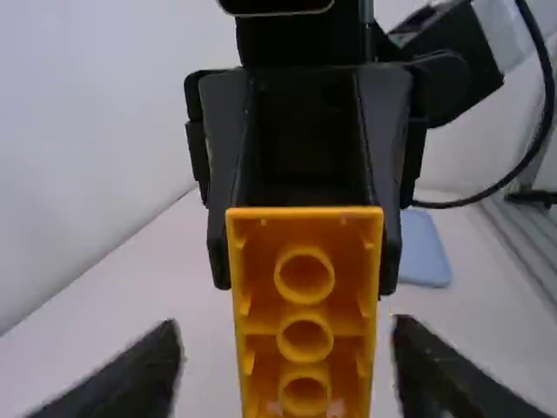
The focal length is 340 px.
[request] Could you estimate how far pixel column 84, row 191 is from the camera in centimeters?
[reply] 50.6 cm.
[request] Find which of pixel column 319, row 139 and pixel column 19, row 218 lies farther from the camera.
[reply] Pixel column 19, row 218.
[request] Please determine how far apart pixel column 358, row 278 and pixel column 19, row 218 are. I need it in centimeters.
[reply] 48.0 cm.
[request] Find the depth of pixel column 358, row 278. I need it in centimeters.
[reply] 7.6 cm.
[request] Where along the depth axis is pixel column 509, row 351, counting from the camera in centimeters?
[reply] 40.9 cm.
[request] What is the depth value of pixel column 164, row 178 in centimeters?
[reply] 70.9 cm.
[request] Does the gap between the lens and pixel column 149, row 205 exceed 43 cm?
[reply] Yep.
